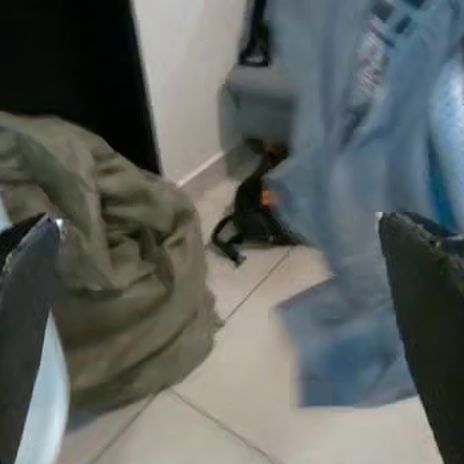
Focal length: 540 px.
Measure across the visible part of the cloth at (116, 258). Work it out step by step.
Real size ≈ 51.0 cm
Opposite edges: (70, 124), (162, 387)
Apparent size = √((162 - 70)² + (387 - 124)²) = 279 px
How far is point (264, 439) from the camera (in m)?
0.936
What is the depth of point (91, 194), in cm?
85.3
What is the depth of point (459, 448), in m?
0.077
